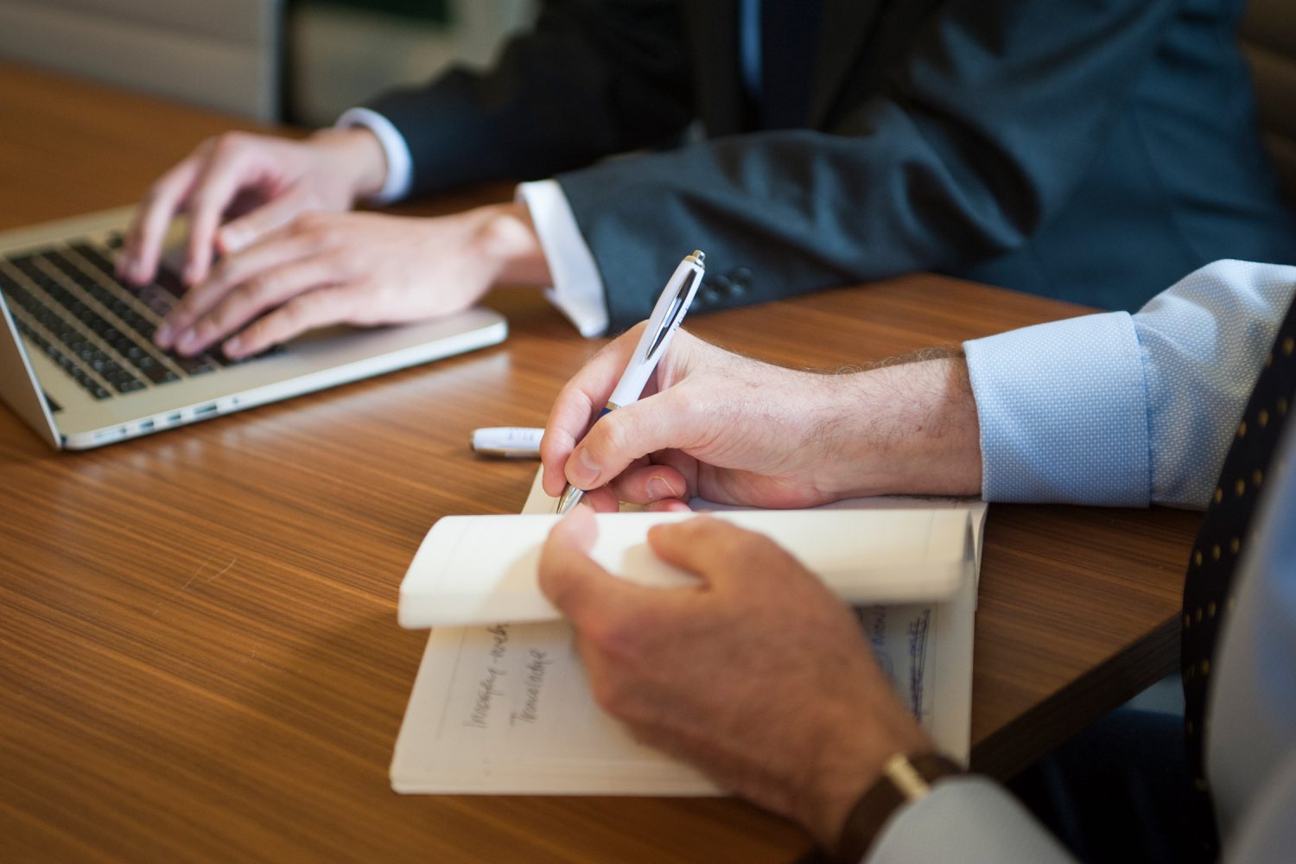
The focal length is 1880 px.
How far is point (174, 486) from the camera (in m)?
0.863
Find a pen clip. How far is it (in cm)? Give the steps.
Pixel: (671, 316)
Endpoints: (647, 359), (696, 271)
Apparent span = √((696 − 647)² + (359 − 271)²) = 101 px
Real span ≈ 4.4 cm
Distance = focal length × real span ÷ apparent span = 1880 × 4.4 ÷ 101 = 81.9 cm
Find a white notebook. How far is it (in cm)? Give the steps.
Pixel: (541, 669)
Endpoints: (411, 695), (971, 586)
Apparent span = √((971 − 411)² + (695 − 586)²) = 571 px
Real span ≈ 21.5 cm
Distance = focal length × real span ÷ apparent span = 1880 × 21.5 ÷ 571 = 70.8 cm
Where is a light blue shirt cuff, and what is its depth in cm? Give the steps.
Pixel: (1062, 414)
Endpoints: (1038, 326), (1090, 501)
Apparent span = √((1090 − 1038)² + (501 − 326)²) = 183 px
Real span ≈ 8.1 cm
Distance = focal length × real span ÷ apparent span = 1880 × 8.1 ÷ 183 = 83.2 cm
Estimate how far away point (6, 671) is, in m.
0.741
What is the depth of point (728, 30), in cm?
126.2
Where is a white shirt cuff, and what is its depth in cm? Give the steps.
Pixel: (567, 258)
Endpoints: (536, 181), (596, 334)
Apparent span = √((596 − 536)² + (334 − 181)²) = 164 px
Real span ≈ 8.9 cm
Distance = focal length × real span ÷ apparent span = 1880 × 8.9 ÷ 164 = 102.0 cm
